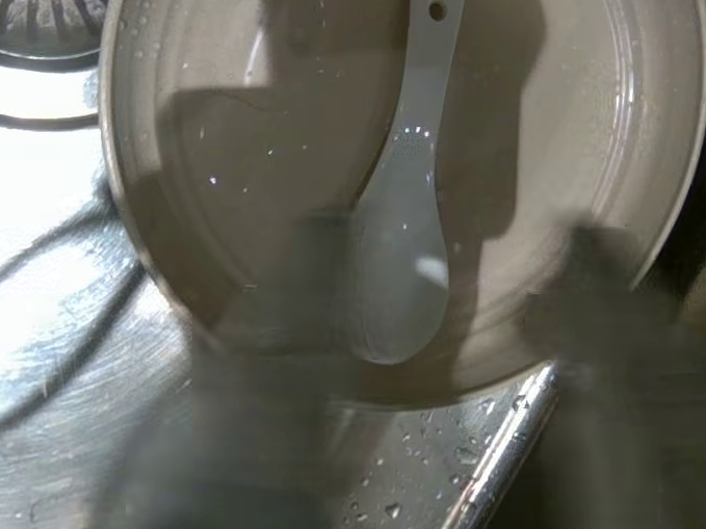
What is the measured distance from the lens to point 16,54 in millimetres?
206

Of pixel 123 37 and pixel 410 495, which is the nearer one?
pixel 123 37

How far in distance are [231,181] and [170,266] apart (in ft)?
0.113

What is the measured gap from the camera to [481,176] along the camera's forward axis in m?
0.240

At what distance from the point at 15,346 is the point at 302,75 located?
0.130 metres

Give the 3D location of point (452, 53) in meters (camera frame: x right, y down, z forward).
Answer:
(0.034, -0.071, 0.226)

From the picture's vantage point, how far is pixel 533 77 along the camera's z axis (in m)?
0.238

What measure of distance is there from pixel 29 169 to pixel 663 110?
0.218m

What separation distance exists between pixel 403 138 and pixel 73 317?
0.126 m

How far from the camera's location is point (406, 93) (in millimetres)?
222

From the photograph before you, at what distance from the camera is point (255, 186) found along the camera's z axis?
0.732 ft

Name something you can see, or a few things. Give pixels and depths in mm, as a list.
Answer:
- spoon (408, 175): 227 mm

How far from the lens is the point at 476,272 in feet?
0.806

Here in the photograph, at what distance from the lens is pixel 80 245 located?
226 mm

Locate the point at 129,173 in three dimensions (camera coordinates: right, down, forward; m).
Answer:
(-0.064, -0.026, 0.198)

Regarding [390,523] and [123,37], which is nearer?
[123,37]

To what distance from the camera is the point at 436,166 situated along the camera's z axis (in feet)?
0.759
